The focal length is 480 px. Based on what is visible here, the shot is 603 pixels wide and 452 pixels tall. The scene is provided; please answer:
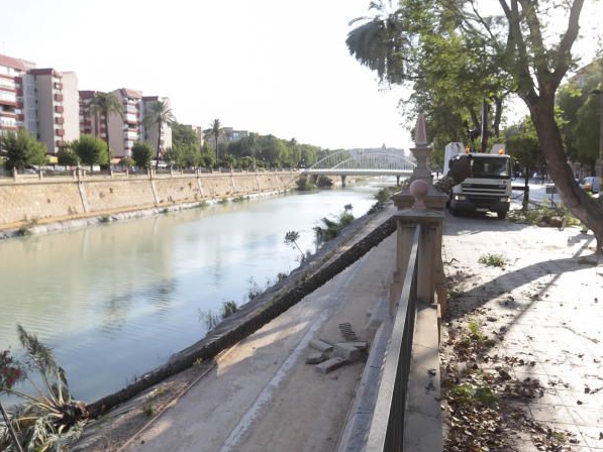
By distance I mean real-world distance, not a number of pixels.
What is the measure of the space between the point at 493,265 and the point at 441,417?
22.7 feet

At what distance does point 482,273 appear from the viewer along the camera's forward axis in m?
9.06

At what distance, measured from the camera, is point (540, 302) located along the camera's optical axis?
7.08 metres

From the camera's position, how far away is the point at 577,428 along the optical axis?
3.58 meters

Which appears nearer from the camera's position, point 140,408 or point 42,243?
point 140,408

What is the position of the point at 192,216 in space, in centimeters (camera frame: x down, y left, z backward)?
(-87, 919, -4238)

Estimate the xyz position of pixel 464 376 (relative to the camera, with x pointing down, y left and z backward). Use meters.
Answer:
(1.43, -1.55, -4.48)

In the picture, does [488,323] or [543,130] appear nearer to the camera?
[488,323]

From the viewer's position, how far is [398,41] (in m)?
26.9

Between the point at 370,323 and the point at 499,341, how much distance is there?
2480mm

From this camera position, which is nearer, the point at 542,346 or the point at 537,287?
the point at 542,346

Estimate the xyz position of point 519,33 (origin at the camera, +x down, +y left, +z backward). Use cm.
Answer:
(-392, -445, -937)

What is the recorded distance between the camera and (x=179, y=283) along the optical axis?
1897 centimetres

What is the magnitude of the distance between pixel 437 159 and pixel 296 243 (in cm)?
2253

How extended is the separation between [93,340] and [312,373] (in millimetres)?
8278

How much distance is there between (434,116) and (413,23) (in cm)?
1995

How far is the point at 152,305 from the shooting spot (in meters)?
15.8

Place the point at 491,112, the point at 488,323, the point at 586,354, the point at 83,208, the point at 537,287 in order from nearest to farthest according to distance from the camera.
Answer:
the point at 586,354, the point at 488,323, the point at 537,287, the point at 491,112, the point at 83,208

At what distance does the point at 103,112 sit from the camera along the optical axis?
59.0m

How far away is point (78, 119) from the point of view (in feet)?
244

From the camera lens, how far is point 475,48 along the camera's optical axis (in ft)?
31.2

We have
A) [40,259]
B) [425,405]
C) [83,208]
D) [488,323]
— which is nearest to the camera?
[425,405]

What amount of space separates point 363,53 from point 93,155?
87.0ft
